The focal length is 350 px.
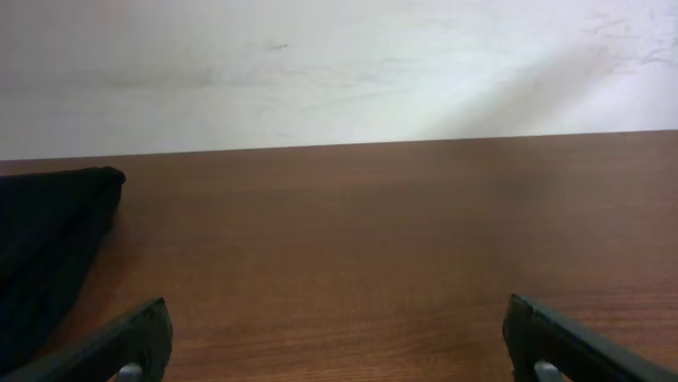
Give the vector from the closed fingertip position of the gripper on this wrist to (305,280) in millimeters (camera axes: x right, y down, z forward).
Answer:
(-32, 54, 243)

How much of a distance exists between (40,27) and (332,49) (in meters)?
0.431

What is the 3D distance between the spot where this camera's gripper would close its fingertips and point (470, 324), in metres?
0.239

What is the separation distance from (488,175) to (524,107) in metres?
0.202

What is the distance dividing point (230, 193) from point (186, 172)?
0.362 ft

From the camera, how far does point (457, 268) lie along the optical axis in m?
0.348

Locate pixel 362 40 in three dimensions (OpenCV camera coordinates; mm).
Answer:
(37, -239, 546)

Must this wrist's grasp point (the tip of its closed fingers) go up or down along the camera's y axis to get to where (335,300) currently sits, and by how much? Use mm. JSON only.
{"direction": "down", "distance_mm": 67}

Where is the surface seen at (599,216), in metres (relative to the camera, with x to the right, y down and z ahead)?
(0.319, 0.031, 0.419)

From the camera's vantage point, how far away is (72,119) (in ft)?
1.873

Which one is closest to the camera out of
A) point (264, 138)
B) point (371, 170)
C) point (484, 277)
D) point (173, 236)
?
point (484, 277)

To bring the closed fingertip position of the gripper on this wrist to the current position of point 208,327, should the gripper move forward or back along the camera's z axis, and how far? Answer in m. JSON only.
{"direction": "forward", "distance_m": 0.196}

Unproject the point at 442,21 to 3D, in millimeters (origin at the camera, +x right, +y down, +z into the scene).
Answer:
(162, -268, 540)

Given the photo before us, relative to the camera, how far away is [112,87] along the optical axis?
551mm

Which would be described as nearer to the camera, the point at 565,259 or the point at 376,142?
the point at 565,259

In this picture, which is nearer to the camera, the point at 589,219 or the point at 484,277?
the point at 484,277

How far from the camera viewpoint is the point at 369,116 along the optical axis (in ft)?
1.996

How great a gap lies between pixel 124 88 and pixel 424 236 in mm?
521

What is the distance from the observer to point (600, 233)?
1.286ft

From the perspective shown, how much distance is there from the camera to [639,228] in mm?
398

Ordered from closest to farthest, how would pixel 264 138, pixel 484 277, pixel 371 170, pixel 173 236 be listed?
pixel 484 277 < pixel 173 236 < pixel 371 170 < pixel 264 138

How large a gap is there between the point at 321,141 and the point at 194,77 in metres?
0.234

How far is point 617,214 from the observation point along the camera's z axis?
42.2 centimetres

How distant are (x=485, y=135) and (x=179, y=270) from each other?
1.835ft

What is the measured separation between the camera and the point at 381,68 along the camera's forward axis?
1.866 feet

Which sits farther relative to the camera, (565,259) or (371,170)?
(371,170)

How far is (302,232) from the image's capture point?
405 mm
